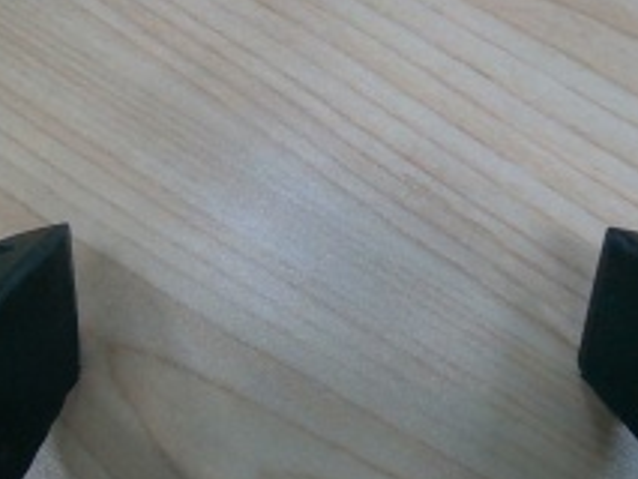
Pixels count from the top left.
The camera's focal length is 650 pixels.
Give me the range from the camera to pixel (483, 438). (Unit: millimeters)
approximately 99 millimeters

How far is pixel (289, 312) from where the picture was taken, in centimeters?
approximately 10.6 centimeters

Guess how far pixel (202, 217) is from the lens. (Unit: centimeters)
approximately 11.3 centimeters

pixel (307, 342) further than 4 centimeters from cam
yep

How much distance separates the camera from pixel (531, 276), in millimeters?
approximately 112 millimeters

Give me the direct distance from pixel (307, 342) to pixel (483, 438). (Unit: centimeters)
approximately 3.0 centimeters

